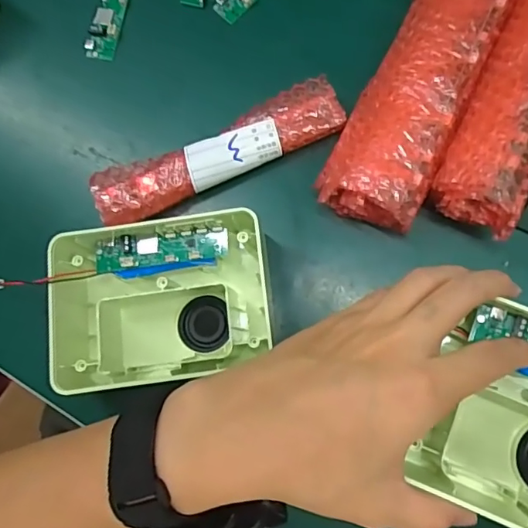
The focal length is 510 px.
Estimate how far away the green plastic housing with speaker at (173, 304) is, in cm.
35.2
